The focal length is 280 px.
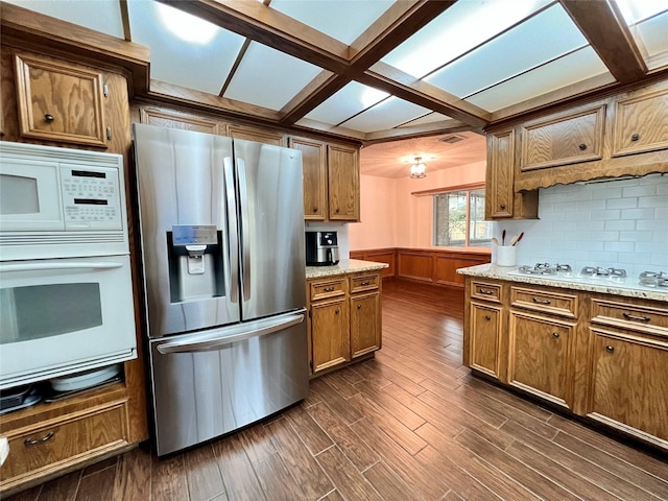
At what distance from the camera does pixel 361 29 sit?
1.42 m

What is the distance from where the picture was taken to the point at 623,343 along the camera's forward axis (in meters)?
1.65

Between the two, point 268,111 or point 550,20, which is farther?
point 268,111

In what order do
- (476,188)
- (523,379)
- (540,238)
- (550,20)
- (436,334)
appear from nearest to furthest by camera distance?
(550,20)
(523,379)
(540,238)
(436,334)
(476,188)

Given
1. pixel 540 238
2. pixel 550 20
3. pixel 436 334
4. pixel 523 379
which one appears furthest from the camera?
pixel 436 334

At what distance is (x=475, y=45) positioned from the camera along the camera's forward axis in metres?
1.54

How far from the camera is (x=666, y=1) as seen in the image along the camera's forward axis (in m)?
1.26

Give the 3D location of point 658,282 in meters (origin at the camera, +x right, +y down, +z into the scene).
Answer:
(1.93, 0.19, 1.67)

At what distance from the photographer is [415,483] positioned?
4.72ft

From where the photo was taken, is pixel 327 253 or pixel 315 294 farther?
pixel 327 253

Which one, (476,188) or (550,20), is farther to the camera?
(476,188)

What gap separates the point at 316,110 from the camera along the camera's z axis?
2395 millimetres

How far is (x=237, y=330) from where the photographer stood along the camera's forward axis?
5.67 feet

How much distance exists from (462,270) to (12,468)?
9.69 feet

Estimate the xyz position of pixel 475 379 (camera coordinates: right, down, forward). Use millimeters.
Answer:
(1216, 1108, 2414)

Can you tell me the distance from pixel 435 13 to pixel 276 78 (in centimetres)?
109

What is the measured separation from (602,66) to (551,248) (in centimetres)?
136

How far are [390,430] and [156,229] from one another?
186 centimetres

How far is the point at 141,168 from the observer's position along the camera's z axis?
4.75ft

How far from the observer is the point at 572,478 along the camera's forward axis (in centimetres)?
145

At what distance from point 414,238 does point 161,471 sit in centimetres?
600

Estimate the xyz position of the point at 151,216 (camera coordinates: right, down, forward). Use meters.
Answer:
(-0.95, -0.18, 1.47)

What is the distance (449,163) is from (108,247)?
5225 millimetres
